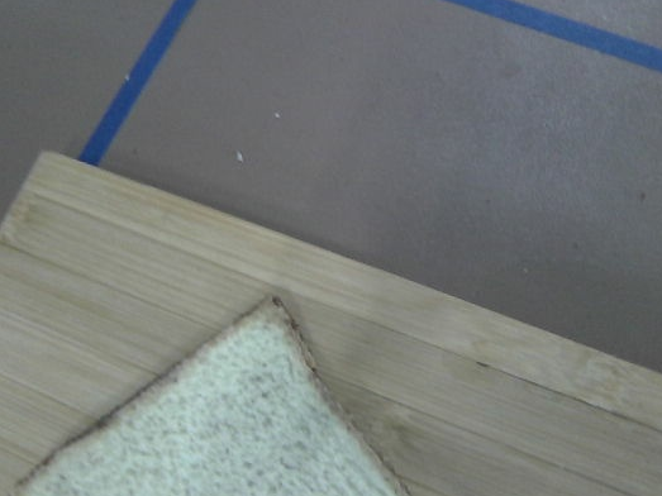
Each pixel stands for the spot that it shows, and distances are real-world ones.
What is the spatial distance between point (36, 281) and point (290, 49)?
13.9cm

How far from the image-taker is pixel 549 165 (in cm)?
23.1

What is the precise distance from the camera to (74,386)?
0.218 meters

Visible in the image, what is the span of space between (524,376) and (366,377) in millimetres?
55

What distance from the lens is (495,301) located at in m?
0.222

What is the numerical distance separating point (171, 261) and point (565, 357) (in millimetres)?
147

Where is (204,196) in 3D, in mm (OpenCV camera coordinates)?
(-51, -21, 239)

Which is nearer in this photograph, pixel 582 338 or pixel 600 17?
pixel 582 338

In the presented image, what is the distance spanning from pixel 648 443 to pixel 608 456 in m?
0.014

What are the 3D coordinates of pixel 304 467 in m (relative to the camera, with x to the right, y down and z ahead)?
(-0.009, 0.075, 0.200)

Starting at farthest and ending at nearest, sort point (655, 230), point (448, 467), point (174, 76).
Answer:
point (174, 76) → point (655, 230) → point (448, 467)

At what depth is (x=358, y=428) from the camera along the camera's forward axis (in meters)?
0.202

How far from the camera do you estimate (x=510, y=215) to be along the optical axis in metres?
0.228

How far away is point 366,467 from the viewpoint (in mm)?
199

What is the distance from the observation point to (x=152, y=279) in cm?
22.2

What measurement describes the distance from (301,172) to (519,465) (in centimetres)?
13.4

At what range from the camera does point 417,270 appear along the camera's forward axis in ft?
0.743

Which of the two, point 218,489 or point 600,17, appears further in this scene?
point 600,17

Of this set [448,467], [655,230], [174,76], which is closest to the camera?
[448,467]

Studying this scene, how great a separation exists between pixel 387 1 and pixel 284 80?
5.7 cm

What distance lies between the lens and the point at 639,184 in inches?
8.92

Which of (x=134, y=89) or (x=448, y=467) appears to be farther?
(x=134, y=89)

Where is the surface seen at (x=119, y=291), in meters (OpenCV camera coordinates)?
(-0.080, 0.017, 0.223)
